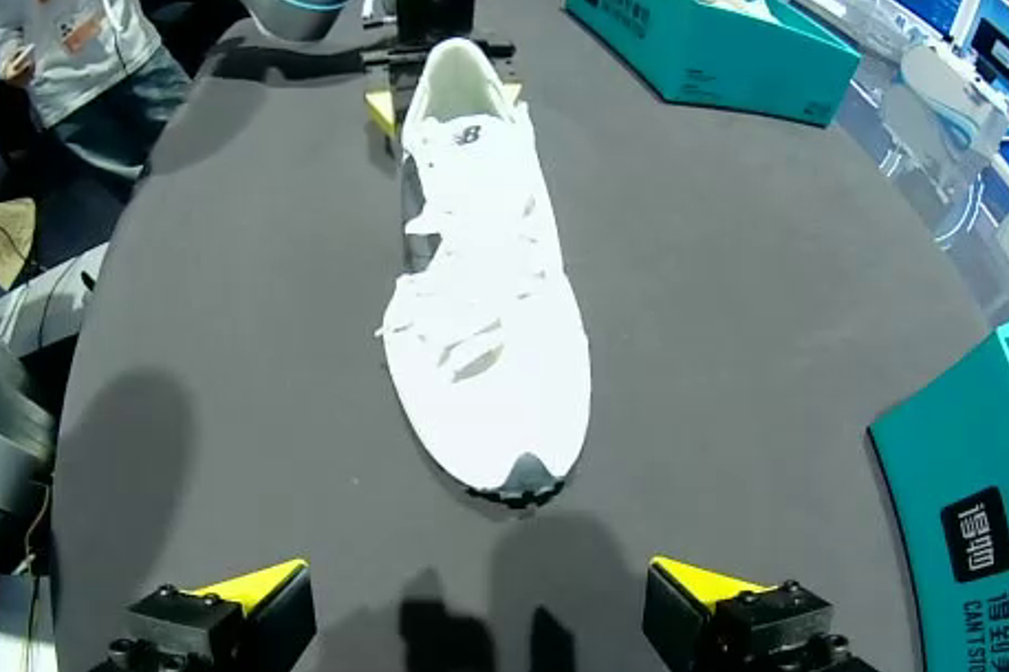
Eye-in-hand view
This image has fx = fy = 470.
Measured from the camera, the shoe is 220 millimetres away.
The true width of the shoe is 92 millimetres.
